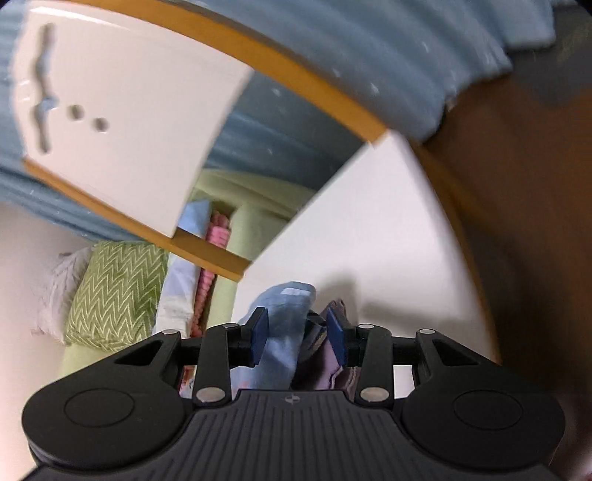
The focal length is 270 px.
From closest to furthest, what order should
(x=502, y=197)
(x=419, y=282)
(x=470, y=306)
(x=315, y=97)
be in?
(x=470, y=306) → (x=419, y=282) → (x=315, y=97) → (x=502, y=197)

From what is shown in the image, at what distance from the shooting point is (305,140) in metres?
0.780

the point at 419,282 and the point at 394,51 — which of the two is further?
the point at 394,51

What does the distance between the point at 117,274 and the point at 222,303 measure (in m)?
0.446

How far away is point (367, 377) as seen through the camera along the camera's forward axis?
0.063 metres

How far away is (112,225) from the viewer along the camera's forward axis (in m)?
1.087

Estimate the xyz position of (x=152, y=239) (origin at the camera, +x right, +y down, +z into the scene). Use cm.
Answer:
(-24.7, -2.1, 44.7)

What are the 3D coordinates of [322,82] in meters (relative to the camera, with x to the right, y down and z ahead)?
(0.028, -0.158, 0.224)

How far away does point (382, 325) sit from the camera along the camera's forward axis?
17.6 centimetres

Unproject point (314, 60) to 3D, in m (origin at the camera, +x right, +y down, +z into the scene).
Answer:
(0.056, -0.479, 0.578)

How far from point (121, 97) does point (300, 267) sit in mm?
306

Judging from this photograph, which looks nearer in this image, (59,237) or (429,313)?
(429,313)

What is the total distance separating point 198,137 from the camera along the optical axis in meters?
0.293

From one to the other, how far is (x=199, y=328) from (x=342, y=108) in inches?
22.61

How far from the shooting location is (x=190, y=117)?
10.73 inches

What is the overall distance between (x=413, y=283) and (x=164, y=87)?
0.307m

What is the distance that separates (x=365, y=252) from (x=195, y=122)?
231mm

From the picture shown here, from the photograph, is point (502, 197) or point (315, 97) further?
point (502, 197)

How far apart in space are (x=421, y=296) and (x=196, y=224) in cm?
69.1

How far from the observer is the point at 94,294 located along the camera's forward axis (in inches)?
28.76

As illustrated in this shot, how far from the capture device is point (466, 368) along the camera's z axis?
0.201ft

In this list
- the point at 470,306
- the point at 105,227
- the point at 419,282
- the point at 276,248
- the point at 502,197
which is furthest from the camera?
the point at 105,227

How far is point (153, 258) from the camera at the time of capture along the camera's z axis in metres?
0.840
